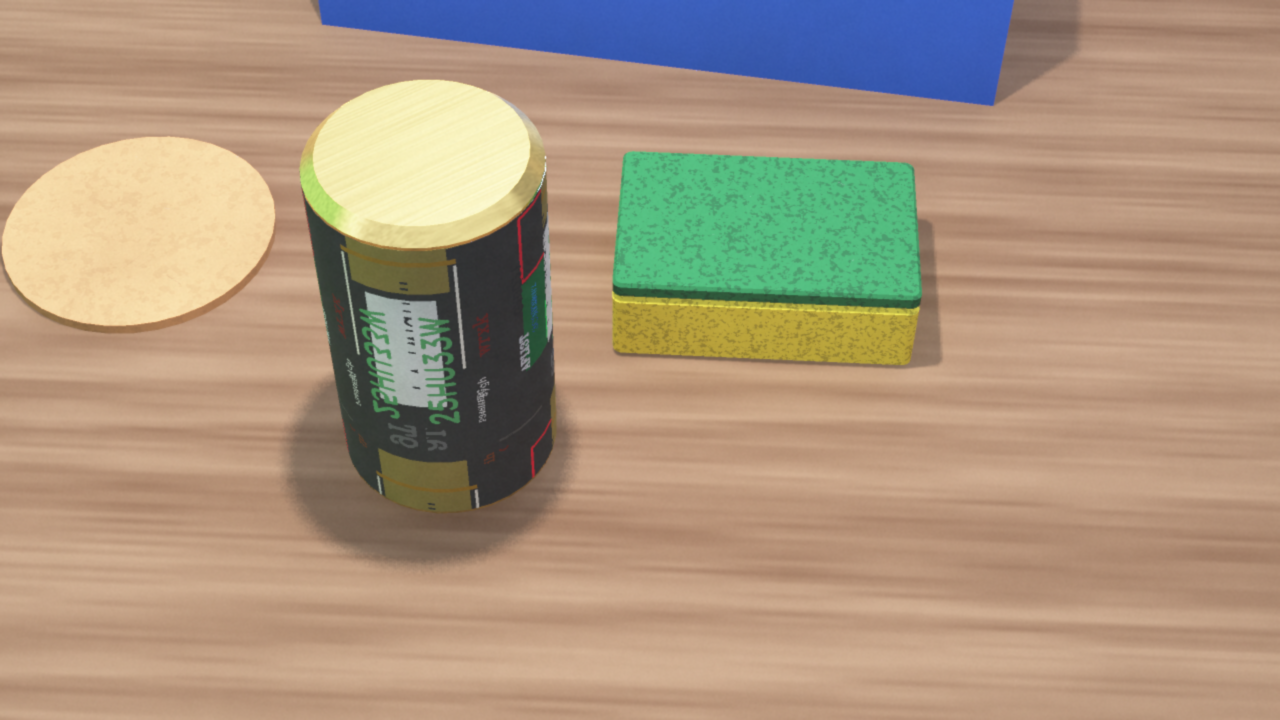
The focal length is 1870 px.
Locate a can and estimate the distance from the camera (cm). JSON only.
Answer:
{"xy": [436, 290], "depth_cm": 49.5}

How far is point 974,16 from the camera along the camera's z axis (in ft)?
2.203

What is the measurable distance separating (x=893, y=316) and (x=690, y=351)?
67 mm

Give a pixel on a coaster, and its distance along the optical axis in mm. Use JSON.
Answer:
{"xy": [139, 235], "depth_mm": 646}

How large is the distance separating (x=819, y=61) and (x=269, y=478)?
262 mm

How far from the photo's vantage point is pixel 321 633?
545 mm

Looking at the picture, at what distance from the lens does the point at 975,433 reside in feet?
1.955

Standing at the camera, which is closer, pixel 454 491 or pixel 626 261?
pixel 454 491

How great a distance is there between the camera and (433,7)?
2.339 ft

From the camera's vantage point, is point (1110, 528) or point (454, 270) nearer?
point (454, 270)

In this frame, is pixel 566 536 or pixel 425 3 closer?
pixel 566 536

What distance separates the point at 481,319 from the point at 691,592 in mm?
109

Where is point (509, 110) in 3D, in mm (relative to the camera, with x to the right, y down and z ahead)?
(-36, -68, 513)

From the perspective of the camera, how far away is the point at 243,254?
2.102 feet

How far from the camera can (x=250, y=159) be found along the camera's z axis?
678 millimetres

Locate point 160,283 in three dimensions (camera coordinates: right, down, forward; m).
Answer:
(-0.162, -0.026, 0.631)

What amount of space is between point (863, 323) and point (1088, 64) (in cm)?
18.5

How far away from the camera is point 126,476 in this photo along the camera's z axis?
582 millimetres

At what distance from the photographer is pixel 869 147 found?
0.685m
